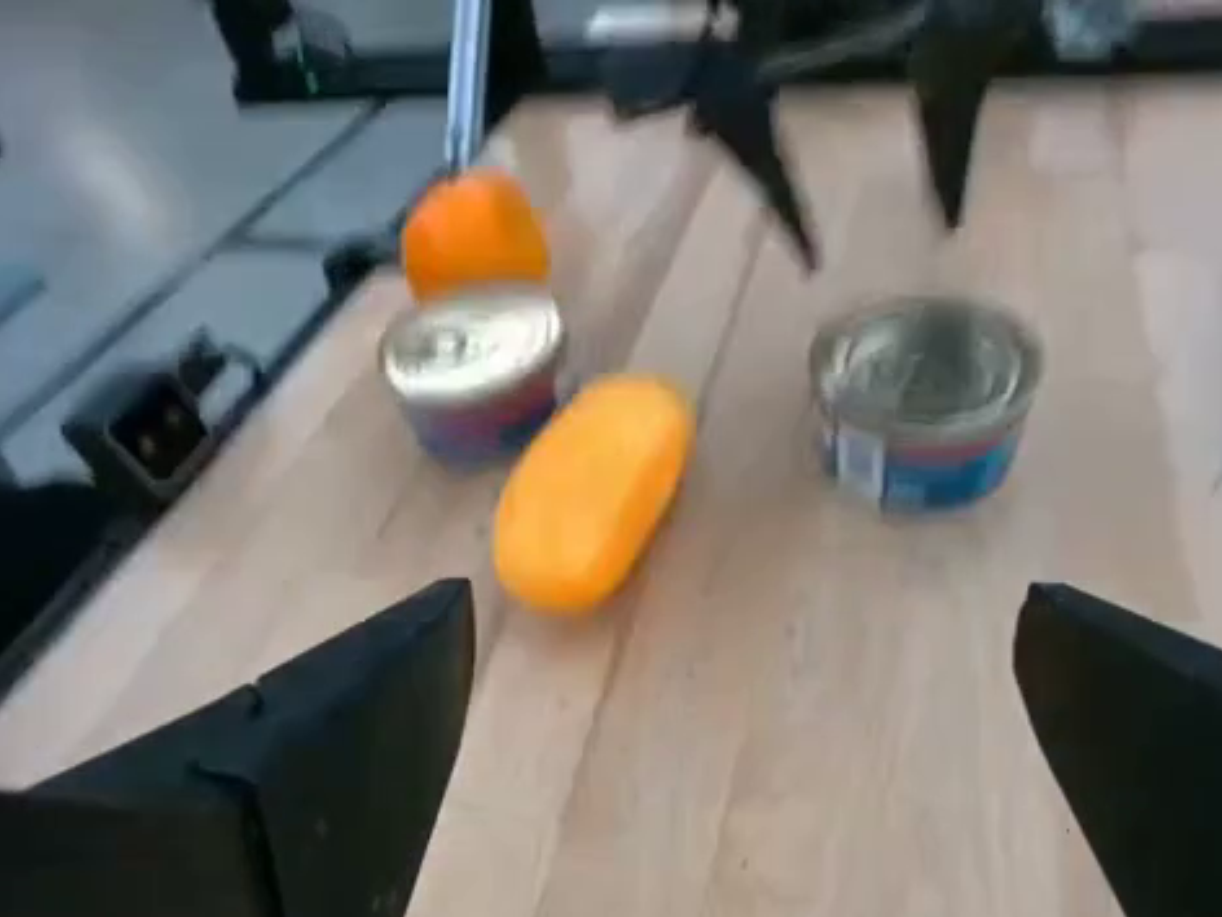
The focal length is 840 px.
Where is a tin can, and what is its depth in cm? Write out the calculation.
Position in the image: (928, 361)
Opposite edges: (816, 404), (1029, 404)
Apparent size = 1029 - 816 = 213 px
Real size ≈ 7.4 cm
Distance = focal length * real size / apparent size = 840 * 7.4 / 213 = 29.2 cm
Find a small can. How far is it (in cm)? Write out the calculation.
Position in the image: (475, 350)
Opposite edges: (403, 401), (563, 348)
Apparent size = sqrt((563 - 403)^2 + (401 - 348)^2) = 169 px
Real size ≈ 7.1 cm
Distance = focal length * real size / apparent size = 840 * 7.1 / 169 = 35.3 cm
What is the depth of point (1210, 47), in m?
0.520
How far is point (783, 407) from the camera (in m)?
0.375
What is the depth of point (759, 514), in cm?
33.3
